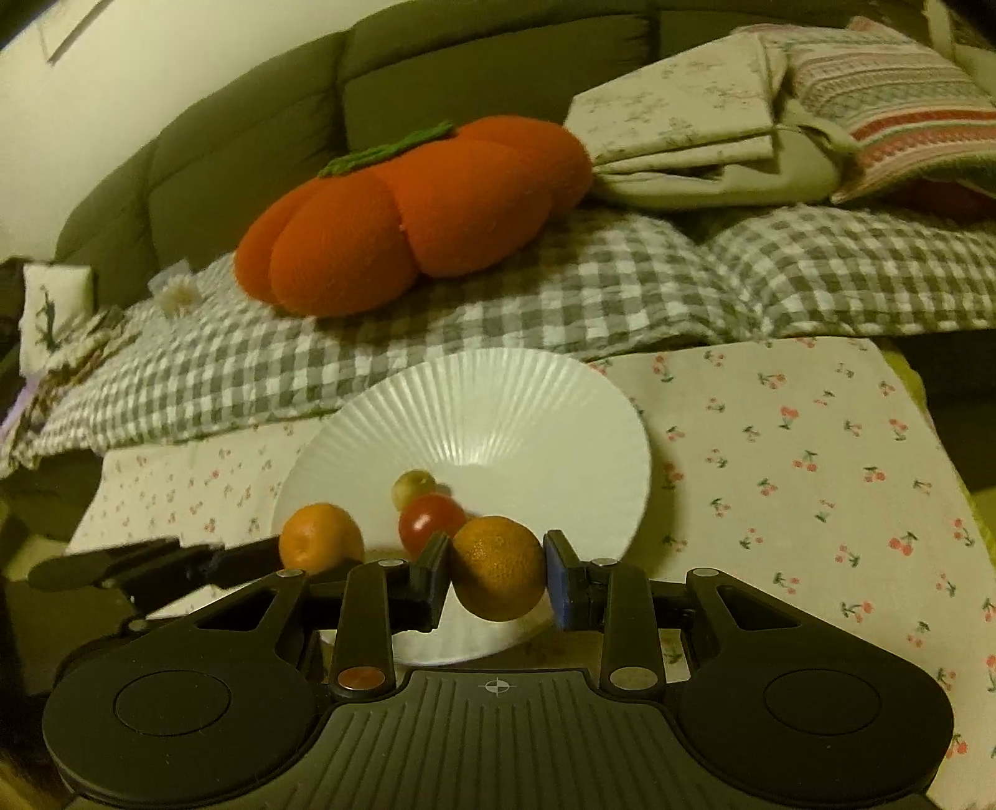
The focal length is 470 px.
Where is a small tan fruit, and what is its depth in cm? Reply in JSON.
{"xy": [414, 486], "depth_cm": 26.1}
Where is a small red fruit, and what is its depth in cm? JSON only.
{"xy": [430, 519], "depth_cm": 23.0}
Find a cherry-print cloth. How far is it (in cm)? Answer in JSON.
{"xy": [809, 448], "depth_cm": 22.9}
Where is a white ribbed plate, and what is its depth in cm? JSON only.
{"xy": [498, 412], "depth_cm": 29.6}
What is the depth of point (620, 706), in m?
0.051
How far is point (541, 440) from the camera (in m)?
0.275
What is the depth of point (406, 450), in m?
0.300
